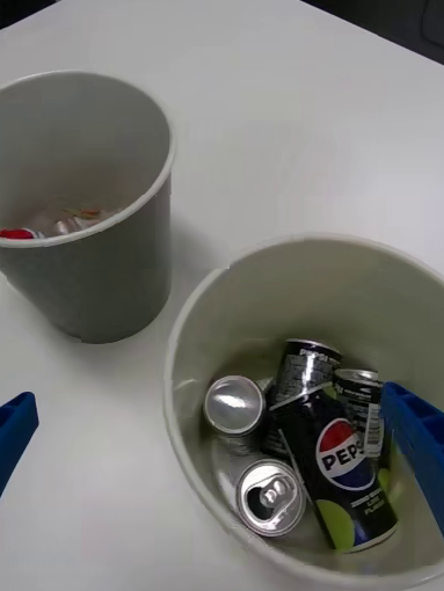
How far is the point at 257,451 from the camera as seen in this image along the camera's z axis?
42.5 centimetres

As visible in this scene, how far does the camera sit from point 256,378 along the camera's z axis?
467 millimetres

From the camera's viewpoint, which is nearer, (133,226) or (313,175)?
(133,226)

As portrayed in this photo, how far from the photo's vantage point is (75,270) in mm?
361

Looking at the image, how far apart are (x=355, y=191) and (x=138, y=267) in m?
0.37

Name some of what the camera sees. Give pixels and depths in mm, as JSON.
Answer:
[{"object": "can", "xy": [334, 454], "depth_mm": 326}]

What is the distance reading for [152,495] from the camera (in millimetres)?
444

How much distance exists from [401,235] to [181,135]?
0.36 metres

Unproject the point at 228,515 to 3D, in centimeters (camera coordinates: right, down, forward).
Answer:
(0.3, 10.9, 23.2)

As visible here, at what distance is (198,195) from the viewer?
0.64m

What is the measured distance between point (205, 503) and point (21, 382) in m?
0.33

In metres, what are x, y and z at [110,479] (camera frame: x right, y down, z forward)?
(-0.109, 0.179, 0.449)

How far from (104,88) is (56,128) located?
69 mm

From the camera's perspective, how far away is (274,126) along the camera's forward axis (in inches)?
27.92

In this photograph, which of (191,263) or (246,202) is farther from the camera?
(246,202)

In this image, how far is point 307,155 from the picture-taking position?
2.226 ft

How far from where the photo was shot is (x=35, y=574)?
40.5 cm

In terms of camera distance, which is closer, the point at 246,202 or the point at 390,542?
the point at 390,542
